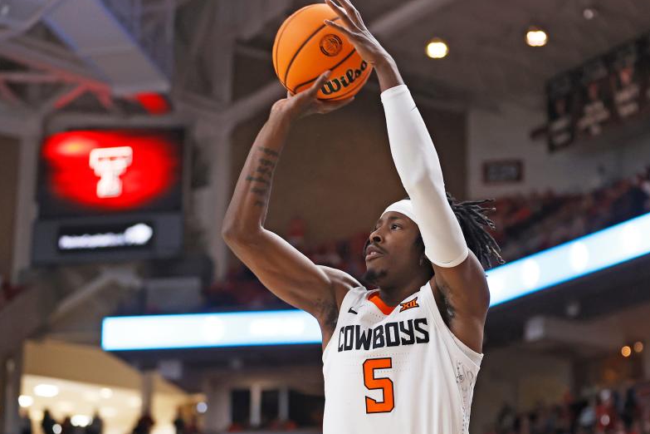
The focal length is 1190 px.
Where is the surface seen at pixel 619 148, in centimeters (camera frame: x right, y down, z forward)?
(536, -125, 2162)

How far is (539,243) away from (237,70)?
8.30 metres

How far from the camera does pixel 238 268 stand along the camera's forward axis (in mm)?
22447

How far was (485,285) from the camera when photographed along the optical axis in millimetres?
3509

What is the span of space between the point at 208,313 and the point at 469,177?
6.10 m

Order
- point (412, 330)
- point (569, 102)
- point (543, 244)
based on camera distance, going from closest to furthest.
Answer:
point (412, 330) → point (543, 244) → point (569, 102)

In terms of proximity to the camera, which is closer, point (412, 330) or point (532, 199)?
point (412, 330)

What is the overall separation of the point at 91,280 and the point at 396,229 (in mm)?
20846

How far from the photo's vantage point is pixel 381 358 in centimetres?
352

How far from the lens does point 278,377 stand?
23.1 metres

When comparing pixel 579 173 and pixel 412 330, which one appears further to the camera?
pixel 579 173

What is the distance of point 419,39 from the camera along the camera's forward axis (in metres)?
20.6

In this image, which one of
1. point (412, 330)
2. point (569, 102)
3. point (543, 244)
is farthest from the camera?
point (569, 102)

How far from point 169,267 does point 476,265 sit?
775 inches

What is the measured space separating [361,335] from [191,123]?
66.7 feet

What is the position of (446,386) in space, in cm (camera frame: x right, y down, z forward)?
(35, 49, 346)

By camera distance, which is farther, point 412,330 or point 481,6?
point 481,6

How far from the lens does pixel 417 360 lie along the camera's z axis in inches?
138

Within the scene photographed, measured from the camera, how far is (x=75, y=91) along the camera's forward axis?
22.1 m

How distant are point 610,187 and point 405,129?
1744cm

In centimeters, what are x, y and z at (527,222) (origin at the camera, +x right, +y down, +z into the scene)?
(339, 9, 1987)

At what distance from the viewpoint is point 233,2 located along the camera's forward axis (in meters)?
22.9

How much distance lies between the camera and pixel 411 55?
21.2 meters
